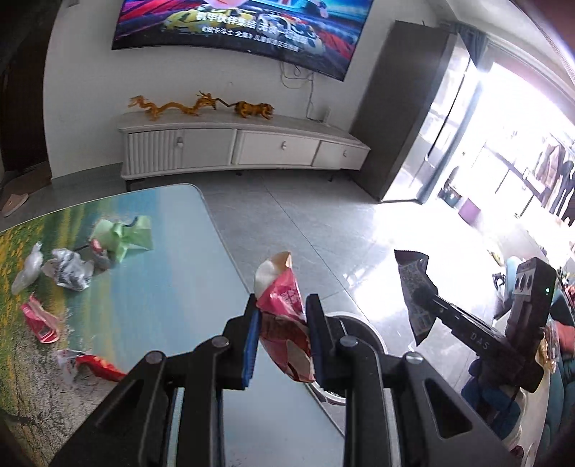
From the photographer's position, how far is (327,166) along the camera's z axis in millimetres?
1614

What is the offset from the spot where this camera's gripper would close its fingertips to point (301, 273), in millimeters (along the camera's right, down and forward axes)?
(76, 109, 845)

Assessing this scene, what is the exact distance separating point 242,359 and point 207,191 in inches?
49.21

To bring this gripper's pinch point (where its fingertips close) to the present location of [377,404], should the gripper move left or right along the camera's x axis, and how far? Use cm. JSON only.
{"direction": "right", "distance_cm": 2.7}

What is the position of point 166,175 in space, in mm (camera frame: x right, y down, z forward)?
(-728, -406, 1182)

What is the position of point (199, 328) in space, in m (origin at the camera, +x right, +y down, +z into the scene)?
(-0.102, 0.105, 0.238)

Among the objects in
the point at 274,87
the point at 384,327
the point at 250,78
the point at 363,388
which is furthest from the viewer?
the point at 274,87

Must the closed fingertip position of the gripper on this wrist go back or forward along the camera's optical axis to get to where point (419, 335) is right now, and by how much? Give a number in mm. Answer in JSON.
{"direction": "forward", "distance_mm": 57}

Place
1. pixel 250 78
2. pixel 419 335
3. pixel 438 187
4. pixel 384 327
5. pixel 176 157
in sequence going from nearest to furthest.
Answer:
pixel 419 335, pixel 384 327, pixel 176 157, pixel 250 78, pixel 438 187

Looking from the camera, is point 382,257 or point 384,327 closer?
point 384,327

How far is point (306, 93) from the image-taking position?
4.474 feet

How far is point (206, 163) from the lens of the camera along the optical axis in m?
1.118

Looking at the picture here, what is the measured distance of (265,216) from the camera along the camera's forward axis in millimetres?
1188

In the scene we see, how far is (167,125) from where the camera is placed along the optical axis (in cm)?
84.0

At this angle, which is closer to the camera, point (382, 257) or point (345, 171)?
point (382, 257)

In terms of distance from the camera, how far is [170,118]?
886 mm

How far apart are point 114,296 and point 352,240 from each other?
123.3cm

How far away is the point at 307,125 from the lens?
4.640 feet

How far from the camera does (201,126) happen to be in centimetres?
94.5

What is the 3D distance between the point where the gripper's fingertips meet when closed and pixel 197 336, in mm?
162

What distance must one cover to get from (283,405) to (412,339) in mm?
967

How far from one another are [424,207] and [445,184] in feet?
3.703

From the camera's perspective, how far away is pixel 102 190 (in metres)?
0.936

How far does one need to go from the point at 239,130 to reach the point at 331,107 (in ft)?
3.071

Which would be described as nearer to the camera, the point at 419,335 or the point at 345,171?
the point at 419,335

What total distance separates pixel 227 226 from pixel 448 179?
134.40 inches

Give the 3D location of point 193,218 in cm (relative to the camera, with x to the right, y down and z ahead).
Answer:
(-16.0, -4.0, 36.3)
